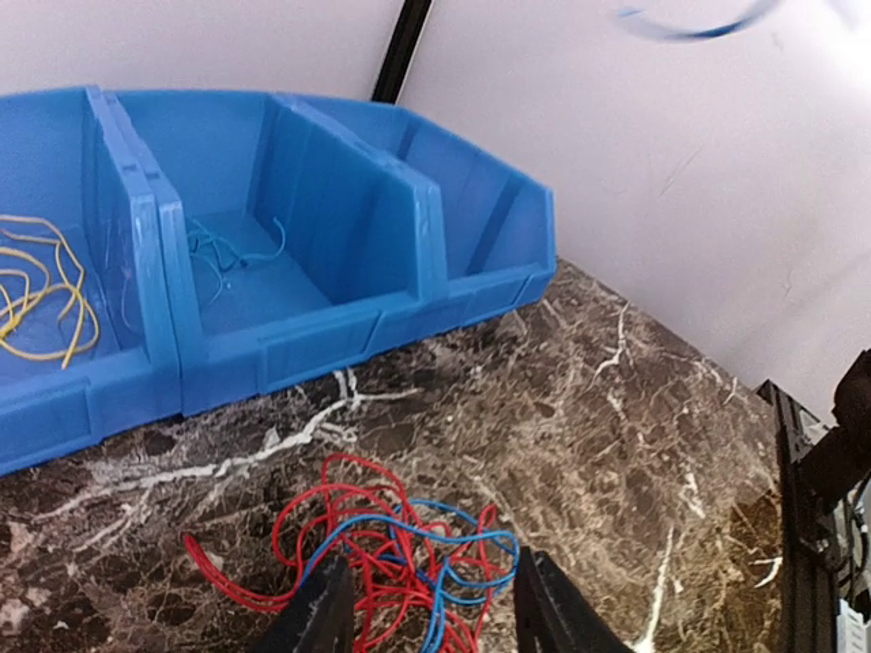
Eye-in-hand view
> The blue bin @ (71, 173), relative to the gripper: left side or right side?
left
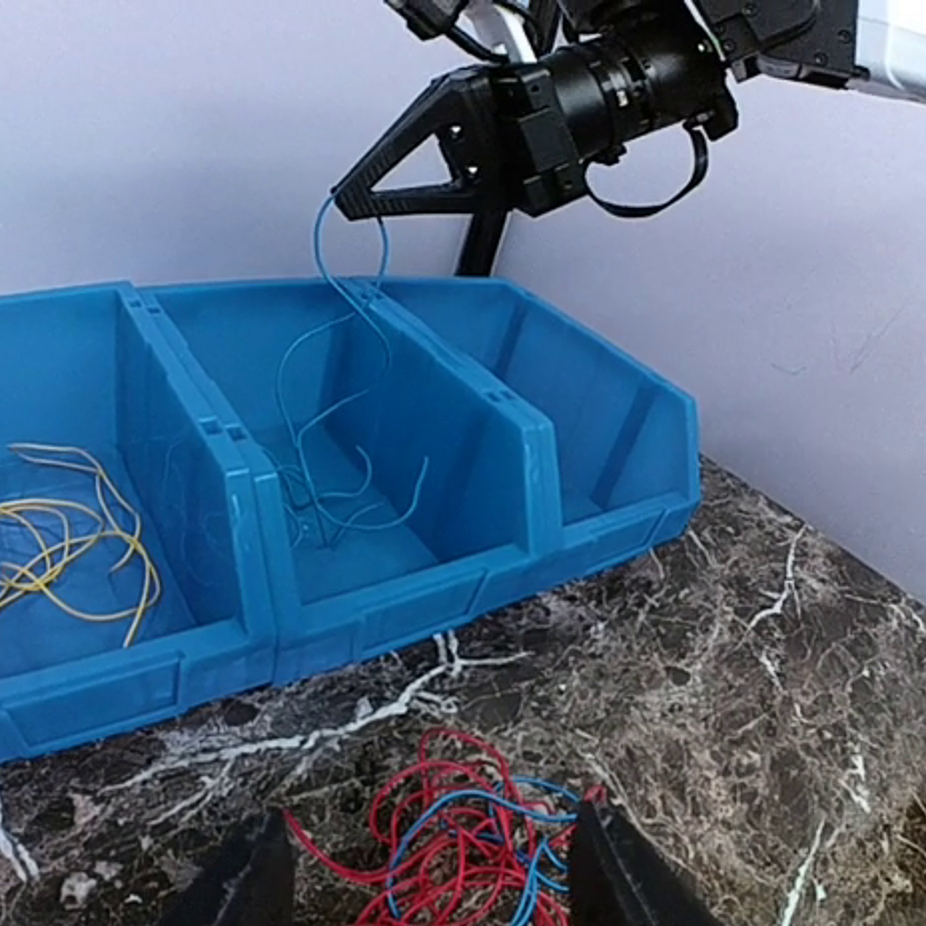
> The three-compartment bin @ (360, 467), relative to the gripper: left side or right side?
left
